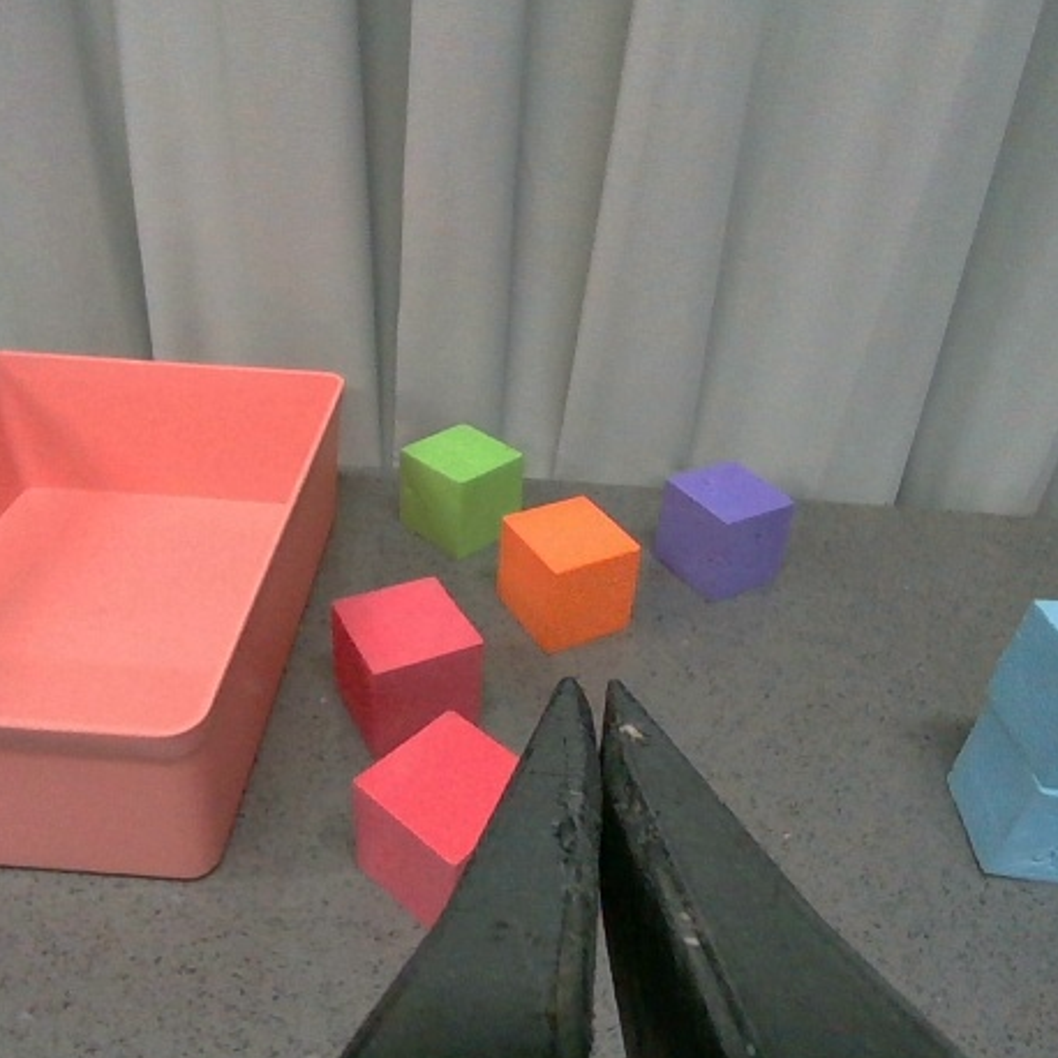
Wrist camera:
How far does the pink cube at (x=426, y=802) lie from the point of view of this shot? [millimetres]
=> 370 millimetres.
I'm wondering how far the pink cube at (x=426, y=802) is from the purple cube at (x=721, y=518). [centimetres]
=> 28.4 centimetres.
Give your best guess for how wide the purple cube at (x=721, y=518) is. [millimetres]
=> 85 millimetres.
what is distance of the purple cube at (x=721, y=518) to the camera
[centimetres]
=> 56.6 centimetres.
